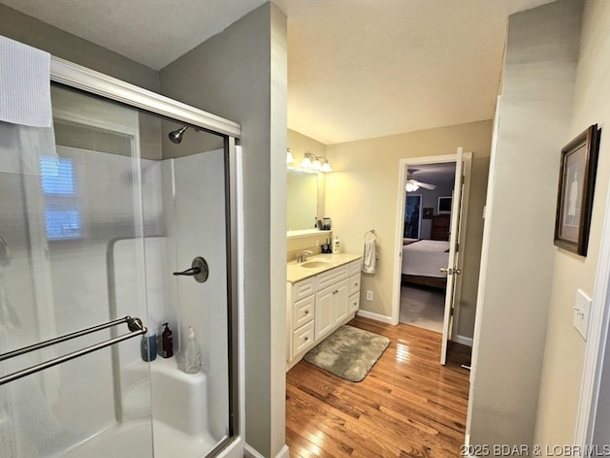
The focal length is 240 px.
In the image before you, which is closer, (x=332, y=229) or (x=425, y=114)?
(x=425, y=114)

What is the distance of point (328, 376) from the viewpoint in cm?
209

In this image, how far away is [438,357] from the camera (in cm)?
239

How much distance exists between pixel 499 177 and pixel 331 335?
2219 millimetres

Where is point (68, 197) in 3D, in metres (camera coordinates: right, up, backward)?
(-1.19, 0.16, -1.22)

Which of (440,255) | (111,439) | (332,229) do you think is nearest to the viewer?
(111,439)

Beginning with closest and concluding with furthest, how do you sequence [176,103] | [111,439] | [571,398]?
[571,398]
[176,103]
[111,439]

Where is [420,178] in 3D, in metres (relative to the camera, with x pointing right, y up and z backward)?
(2.98, 1.31, -6.32)

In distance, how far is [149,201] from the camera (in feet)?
5.32

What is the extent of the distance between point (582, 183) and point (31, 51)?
1.84 metres

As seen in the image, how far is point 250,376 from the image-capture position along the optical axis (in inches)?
53.4

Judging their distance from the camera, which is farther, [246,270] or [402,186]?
[402,186]

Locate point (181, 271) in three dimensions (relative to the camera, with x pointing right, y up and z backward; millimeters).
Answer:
(-865, -298, -1695)

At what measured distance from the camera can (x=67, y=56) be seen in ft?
4.50

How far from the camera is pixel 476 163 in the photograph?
2549 mm

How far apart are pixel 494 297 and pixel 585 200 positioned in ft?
2.00

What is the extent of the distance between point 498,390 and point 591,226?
0.96 metres

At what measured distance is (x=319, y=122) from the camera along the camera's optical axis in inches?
103

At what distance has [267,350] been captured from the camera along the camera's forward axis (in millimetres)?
1273

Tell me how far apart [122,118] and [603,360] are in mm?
1993

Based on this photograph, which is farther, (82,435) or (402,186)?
(402,186)

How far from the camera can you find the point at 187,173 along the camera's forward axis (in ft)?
5.17

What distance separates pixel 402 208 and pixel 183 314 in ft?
8.38
